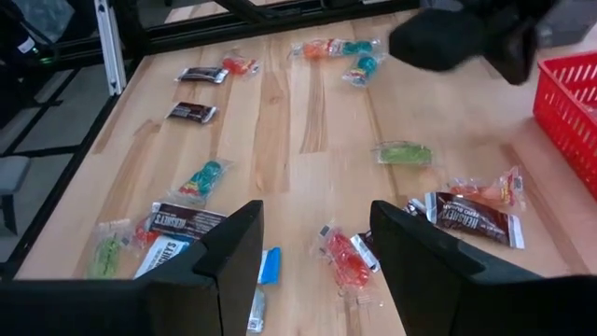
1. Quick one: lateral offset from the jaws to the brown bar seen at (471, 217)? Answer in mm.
It comes to 126 mm to the right.
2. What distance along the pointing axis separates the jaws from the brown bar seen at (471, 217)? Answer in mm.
Roughly 112 mm.
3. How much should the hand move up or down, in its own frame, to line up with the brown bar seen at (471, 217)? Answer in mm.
Move the gripper 65 mm down.
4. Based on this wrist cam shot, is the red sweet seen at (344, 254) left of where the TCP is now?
no
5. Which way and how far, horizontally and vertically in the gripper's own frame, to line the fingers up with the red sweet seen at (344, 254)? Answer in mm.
Move 26 mm to the right and 92 mm down.
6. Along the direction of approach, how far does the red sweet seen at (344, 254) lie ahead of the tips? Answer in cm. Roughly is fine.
Looks like 10 cm.
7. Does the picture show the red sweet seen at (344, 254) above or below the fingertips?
The red sweet seen at (344, 254) appears below the fingertips in the picture.
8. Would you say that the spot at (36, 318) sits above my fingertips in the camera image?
No.
